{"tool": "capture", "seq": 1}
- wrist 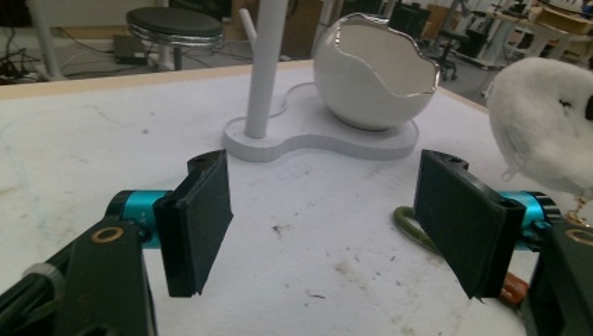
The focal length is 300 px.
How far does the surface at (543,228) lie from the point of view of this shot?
0.074 meters.
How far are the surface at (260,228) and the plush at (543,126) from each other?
Looks like 0.253 meters.
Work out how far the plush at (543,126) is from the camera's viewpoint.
About 0.258 meters.
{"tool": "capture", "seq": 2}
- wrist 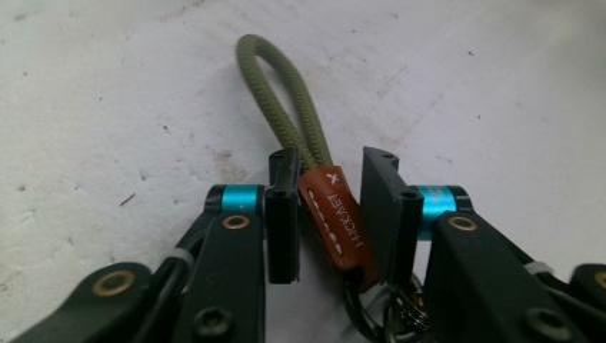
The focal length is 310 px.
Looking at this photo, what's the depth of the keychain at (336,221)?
The camera is 0.090 meters from the keychain at (336,221).
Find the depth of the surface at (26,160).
0.105 meters, roughly.
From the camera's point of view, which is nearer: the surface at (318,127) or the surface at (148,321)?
The surface at (148,321), I think.
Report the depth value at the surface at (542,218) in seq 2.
Around 0.127 meters.
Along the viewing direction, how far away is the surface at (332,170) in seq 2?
Approximately 0.098 meters.
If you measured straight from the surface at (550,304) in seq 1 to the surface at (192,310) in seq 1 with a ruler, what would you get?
About 0.150 meters.
